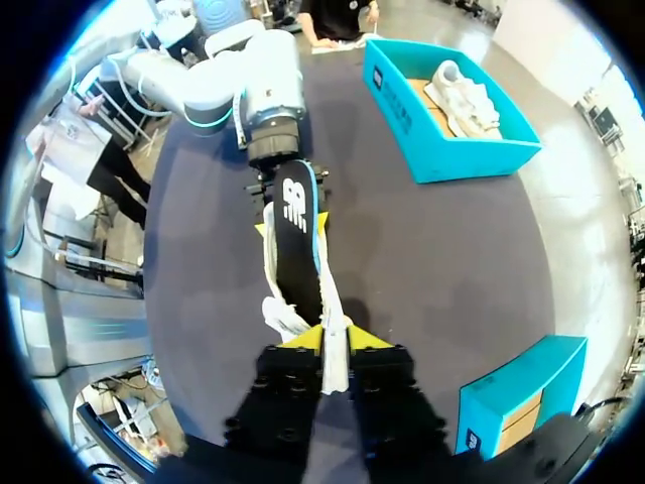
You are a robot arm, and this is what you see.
Under 61 cm from the camera, pixel [443, 81]? Answer: Yes.
Tell me which of pixel [424, 75] and pixel [504, 334] is more distant from the lens. Answer: pixel [424, 75]
Which sits further from the lens, pixel [424, 144] or pixel [240, 182]? Answer: pixel [240, 182]
